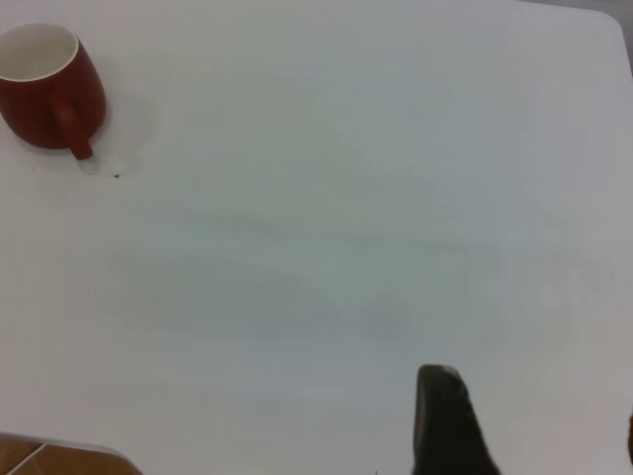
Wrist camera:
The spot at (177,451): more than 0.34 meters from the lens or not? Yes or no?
Yes.
